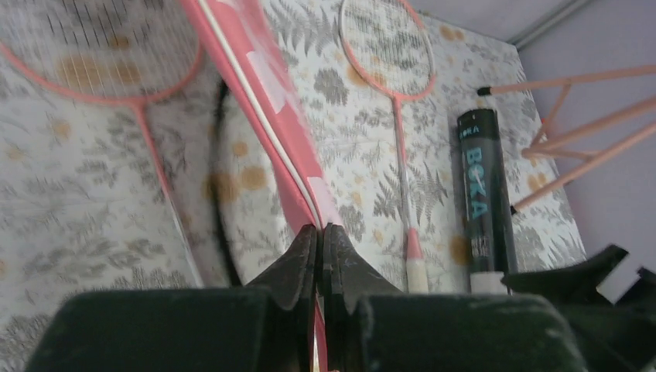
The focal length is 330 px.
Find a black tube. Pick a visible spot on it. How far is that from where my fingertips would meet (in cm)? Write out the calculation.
Where the fingertips would meet: at (324, 231), depth ≈ 14.9 cm
Black tube: at (486, 190), depth ≈ 50.3 cm
Ahead = object depth - fingertip depth = 50.3 - 14.9 = 35.4 cm
Right of the fingertips ≈ 24.0 cm
Down from the fingertips ≈ -1.8 cm
Straight-line distance = √(ahead² + right² + down²) = √(35.4² + 24.0² + (-1.8)²) = 42.8 cm
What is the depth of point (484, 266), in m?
0.468
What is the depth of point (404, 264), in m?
0.457
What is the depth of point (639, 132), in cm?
46.7
